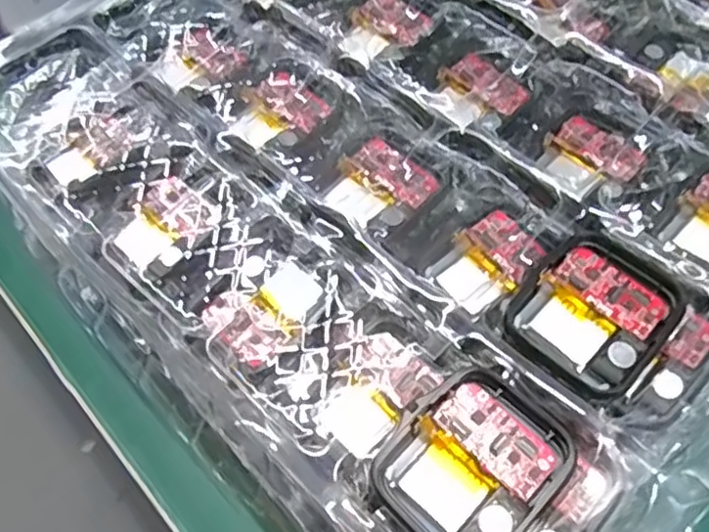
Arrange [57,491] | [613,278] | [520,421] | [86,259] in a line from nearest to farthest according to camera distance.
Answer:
1. [520,421]
2. [613,278]
3. [86,259]
4. [57,491]

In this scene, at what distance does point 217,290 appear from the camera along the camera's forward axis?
0.20 meters

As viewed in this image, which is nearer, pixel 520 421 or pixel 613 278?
pixel 520 421

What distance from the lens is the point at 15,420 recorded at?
99.9 centimetres

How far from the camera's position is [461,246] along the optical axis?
0.684ft

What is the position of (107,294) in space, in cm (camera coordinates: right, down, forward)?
(-8.6, 1.0, 22.9)

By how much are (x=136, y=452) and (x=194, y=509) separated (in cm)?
2.9

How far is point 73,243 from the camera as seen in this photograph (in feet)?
0.74

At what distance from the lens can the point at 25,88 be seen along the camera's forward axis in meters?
0.26

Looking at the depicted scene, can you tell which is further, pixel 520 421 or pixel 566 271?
pixel 566 271

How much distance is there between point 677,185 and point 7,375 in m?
1.05

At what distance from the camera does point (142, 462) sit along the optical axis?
0.23 m

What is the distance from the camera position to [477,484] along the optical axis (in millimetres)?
162

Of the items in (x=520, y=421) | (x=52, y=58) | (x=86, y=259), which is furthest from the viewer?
(x=52, y=58)

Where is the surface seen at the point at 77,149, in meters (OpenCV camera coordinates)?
(-0.105, -0.044, 0.250)

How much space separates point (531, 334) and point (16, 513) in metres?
0.98

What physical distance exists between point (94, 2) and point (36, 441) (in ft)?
2.89

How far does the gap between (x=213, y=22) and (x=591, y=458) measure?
209 millimetres

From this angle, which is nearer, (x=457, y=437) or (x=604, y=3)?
(x=457, y=437)

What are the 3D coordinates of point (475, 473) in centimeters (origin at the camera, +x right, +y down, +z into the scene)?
(3.0, 5.2, 16.4)

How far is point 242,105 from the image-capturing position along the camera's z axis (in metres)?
0.24

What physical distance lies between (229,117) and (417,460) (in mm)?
135

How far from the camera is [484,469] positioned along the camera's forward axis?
6.43 inches
